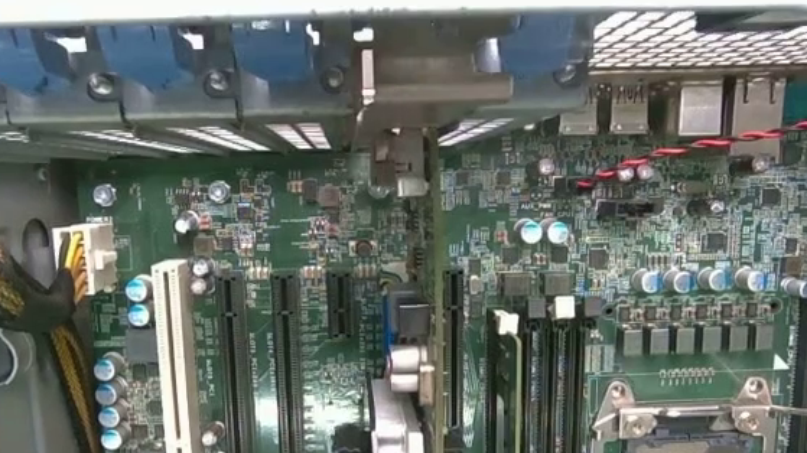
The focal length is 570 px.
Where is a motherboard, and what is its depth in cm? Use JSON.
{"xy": [617, 329], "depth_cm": 22.1}
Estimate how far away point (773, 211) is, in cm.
21.7
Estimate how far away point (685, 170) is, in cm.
21.4
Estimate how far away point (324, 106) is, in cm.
10.1
